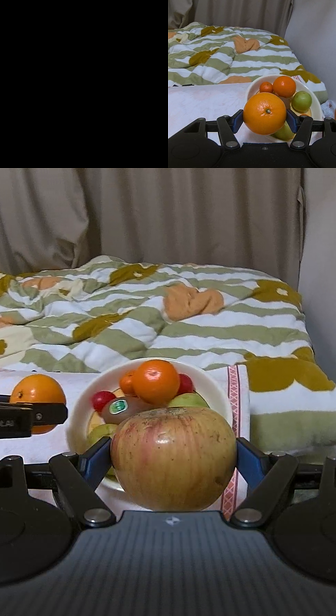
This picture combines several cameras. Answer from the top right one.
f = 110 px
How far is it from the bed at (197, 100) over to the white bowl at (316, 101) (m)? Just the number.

0.316

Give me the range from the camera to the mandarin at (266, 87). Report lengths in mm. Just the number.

283

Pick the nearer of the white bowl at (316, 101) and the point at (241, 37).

white bowl at (316, 101)

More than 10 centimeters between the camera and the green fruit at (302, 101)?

Yes.

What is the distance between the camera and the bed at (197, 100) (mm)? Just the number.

262

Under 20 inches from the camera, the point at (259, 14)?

No.

